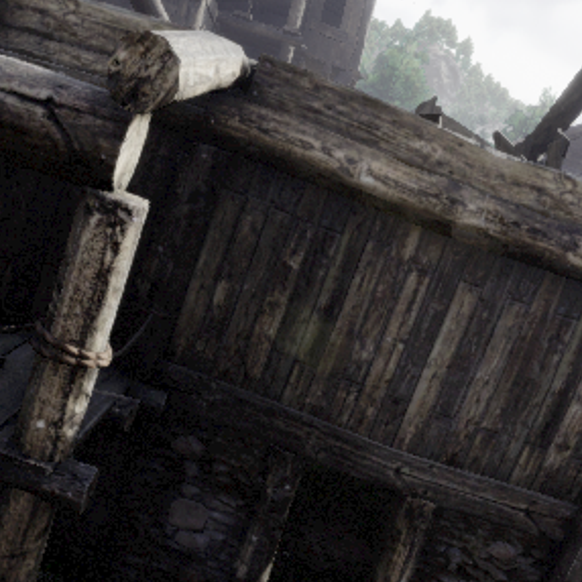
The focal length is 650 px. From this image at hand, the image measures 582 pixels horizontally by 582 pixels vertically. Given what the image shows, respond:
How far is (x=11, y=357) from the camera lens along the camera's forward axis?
553 cm

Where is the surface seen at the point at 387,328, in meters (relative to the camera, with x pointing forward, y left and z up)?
(6.35, -0.92, -0.41)

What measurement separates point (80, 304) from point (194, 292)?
7.44 ft

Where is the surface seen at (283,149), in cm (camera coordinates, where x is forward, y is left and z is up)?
(613, 8, 118)

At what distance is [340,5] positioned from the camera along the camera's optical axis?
90.0 ft

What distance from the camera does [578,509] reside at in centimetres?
626

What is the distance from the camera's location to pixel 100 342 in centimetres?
422

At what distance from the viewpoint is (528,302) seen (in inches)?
249

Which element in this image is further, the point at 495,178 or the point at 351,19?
the point at 351,19

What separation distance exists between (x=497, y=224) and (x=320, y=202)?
63.3 inches

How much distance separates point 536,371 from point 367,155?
8.45ft

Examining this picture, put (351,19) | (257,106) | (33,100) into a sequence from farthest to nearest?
(351,19) → (257,106) → (33,100)

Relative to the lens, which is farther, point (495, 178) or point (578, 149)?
point (578, 149)

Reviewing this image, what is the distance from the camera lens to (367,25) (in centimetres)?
2415

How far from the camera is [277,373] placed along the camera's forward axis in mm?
6359

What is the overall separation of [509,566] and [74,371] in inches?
192

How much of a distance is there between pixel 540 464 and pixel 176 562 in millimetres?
3878

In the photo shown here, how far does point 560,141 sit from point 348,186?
5.13 metres

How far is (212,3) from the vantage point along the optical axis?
2060cm

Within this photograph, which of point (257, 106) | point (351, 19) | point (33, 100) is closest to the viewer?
point (33, 100)

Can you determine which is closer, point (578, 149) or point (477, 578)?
point (477, 578)

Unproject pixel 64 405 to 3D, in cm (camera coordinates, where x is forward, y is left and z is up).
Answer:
(416, 150, -77)

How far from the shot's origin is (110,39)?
20.4 ft
